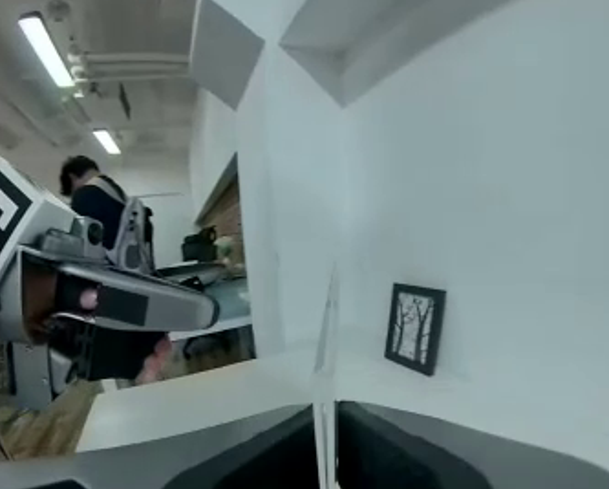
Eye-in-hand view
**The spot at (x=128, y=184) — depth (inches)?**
About 167.9 in.

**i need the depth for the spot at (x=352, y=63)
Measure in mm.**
About 602 mm.

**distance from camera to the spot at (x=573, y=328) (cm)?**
About 23.4 cm.

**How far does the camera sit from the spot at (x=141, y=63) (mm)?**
About 2284 mm.

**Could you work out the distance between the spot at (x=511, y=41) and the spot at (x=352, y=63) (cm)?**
About 40.1 cm.

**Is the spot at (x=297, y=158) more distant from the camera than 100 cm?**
No.

